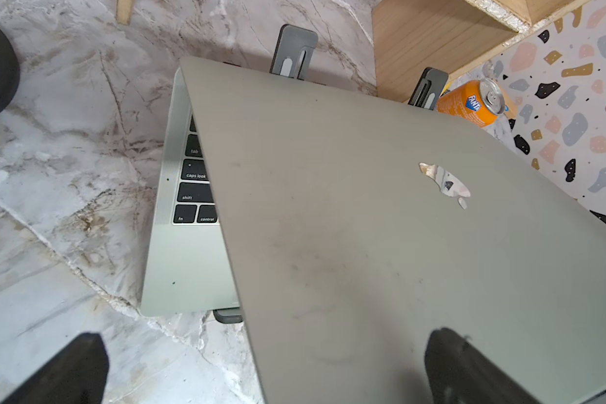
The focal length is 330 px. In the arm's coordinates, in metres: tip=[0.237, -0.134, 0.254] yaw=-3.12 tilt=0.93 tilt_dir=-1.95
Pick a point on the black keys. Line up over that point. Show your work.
Black keys: pixel (195, 193)
Where the gripper would land: (269, 349)
Offset right in the image ~ 0.014 m, after correcting for the viewing angle (in raw pixels, the point is left of the landing spot)
Offset up in the image ~ 0.083 m
Image right, in the arm's axes = (cos(yaw), sin(yaw)) = (cos(-3.12), sin(-3.12)) = (-1.000, -0.022)
Image up, in the arm's axes = (-sin(yaw), cos(yaw)) = (0.022, -1.000)
Move = offset right * image right + offset up * image up = 0.014 * (-1.000, -0.022) + 0.083 * (0.022, -1.000) = (-0.012, -0.083) m
New position = tip + move = (0.237, -0.134) + (-0.012, -0.083) = (0.225, -0.217) m
Length of the move = sqrt((-0.012)**2 + (-0.083)**2) = 0.084 m
Lined up before the move (within 0.02 m)? 0.084 >= 0.02, so no
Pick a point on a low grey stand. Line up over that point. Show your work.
Low grey stand: pixel (293, 56)
Where the gripper would land: (269, 349)
Offset right in the image ~ 0.061 m
Offset up in the image ~ 0.170 m
Image right, in the arm's axes = (cos(yaw), sin(yaw)) = (cos(-3.12), sin(-3.12)) = (-1.000, -0.022)
Image up, in the arm's axes = (-sin(yaw), cos(yaw)) = (0.022, -1.000)
Move = offset right * image right + offset up * image up = 0.061 * (-1.000, -0.022) + 0.170 * (0.022, -1.000) = (-0.057, -0.171) m
New position = tip + move = (0.237, -0.134) + (-0.057, -0.171) = (0.180, -0.305) m
Length of the move = sqrt((-0.057)**2 + (-0.171)**2) = 0.180 m
Lined up before the move (within 0.02 m)? 0.180 >= 0.02, so no
